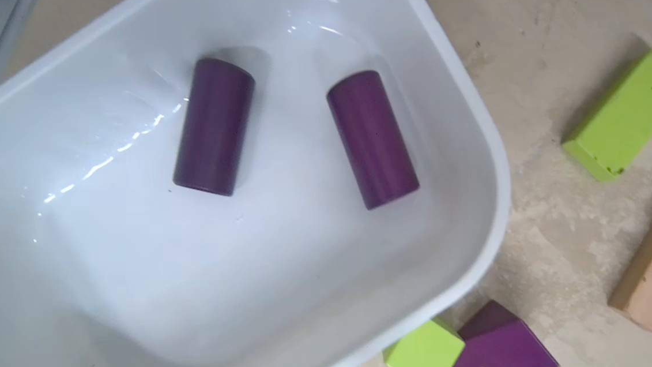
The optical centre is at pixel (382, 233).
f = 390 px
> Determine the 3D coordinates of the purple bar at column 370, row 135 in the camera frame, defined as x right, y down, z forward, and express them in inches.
(0.1, -1.6, 7.3)
